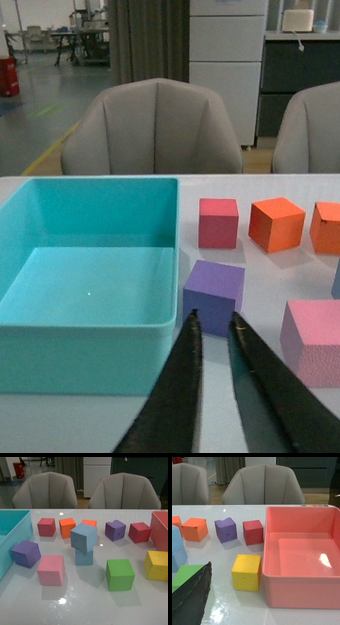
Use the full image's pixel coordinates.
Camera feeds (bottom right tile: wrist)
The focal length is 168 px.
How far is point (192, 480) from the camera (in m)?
1.048
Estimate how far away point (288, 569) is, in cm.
46.6
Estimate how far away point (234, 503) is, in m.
1.011
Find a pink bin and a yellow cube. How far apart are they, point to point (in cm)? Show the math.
Pink bin: pixel (310, 595), depth ~ 33.3 cm
Yellow cube: pixel (246, 573), depth ~ 37.1 cm
Offset across the image ~ 13.5 cm
Depth offset = 37.1 - 33.3 = 3.8 cm
Distance = sqrt(offset across the image**2 + depth offset**2) = sqrt(13.5**2 + 3.8**2) = 14.0 cm
